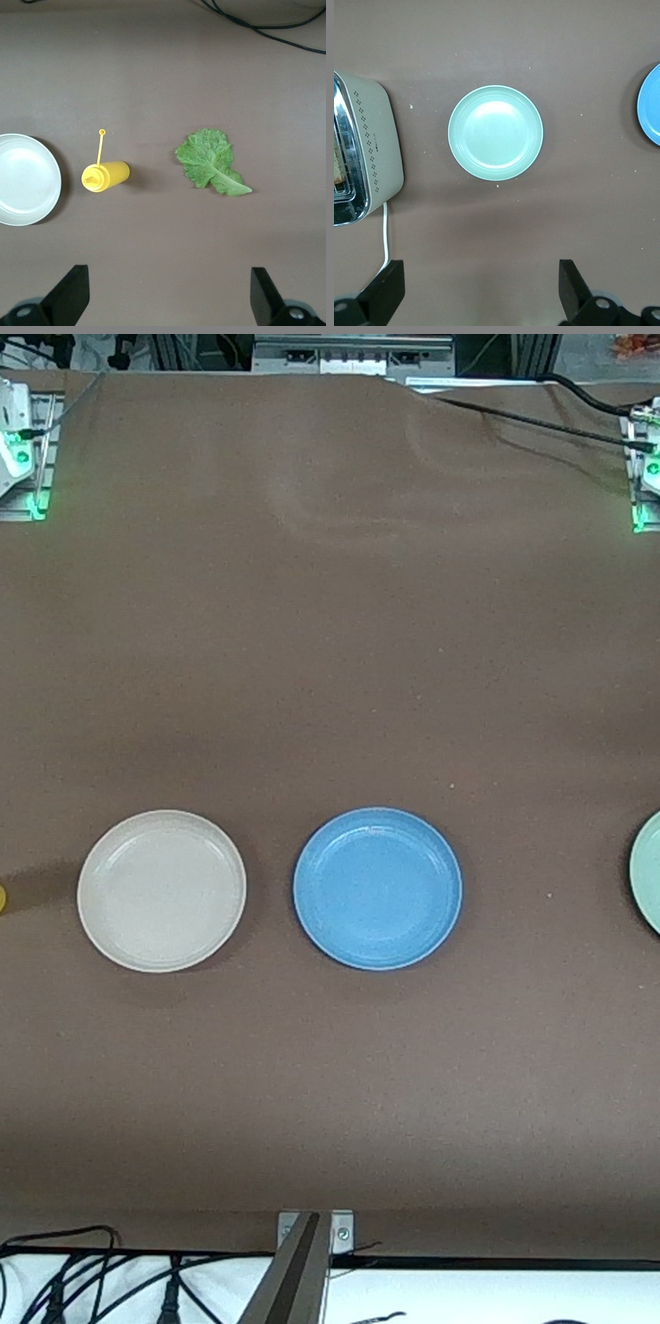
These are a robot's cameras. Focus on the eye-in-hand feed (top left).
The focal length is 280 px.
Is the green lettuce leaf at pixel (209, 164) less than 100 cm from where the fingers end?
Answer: Yes
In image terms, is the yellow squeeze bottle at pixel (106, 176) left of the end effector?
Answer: Yes
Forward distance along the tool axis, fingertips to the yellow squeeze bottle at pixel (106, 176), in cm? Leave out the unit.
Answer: 30.2
